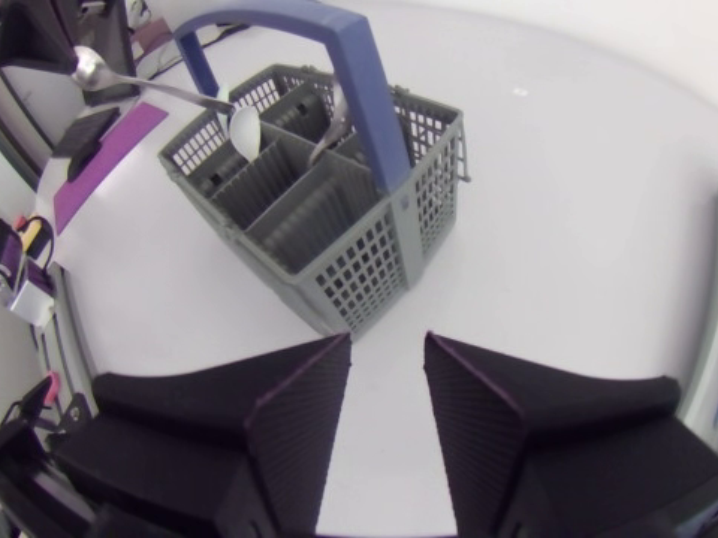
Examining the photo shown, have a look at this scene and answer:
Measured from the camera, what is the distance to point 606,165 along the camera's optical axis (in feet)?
0.936

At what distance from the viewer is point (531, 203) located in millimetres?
284

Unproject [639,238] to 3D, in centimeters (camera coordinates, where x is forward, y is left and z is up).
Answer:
(23.8, -26.0, 2.6)

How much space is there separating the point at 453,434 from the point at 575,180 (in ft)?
1.033

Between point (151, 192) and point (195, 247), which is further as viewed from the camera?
point (151, 192)

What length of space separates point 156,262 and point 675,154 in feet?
2.158

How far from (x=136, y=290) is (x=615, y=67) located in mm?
778

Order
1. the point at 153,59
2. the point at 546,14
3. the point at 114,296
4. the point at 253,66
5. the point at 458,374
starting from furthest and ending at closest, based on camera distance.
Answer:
the point at 153,59 → the point at 253,66 → the point at 546,14 → the point at 114,296 → the point at 458,374

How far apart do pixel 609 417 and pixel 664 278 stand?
0.298 m

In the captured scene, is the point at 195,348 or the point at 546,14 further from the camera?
the point at 546,14

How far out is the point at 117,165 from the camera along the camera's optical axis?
0.532 metres

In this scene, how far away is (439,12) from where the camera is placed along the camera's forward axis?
0.558m

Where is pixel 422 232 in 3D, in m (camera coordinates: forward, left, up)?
(0.234, -0.044, 0.026)

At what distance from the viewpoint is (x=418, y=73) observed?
431 millimetres

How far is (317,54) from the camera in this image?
0.539 m

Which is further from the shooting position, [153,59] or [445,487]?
[153,59]

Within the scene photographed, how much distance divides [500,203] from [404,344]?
0.157 metres

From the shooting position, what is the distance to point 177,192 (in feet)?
1.365

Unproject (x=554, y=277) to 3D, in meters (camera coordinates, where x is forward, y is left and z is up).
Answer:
(0.246, -0.159, -0.008)

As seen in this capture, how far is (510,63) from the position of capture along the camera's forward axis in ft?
1.345

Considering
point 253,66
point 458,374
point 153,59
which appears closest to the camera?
point 458,374

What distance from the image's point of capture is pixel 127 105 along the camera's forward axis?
71.3cm

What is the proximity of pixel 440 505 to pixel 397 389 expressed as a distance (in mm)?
93
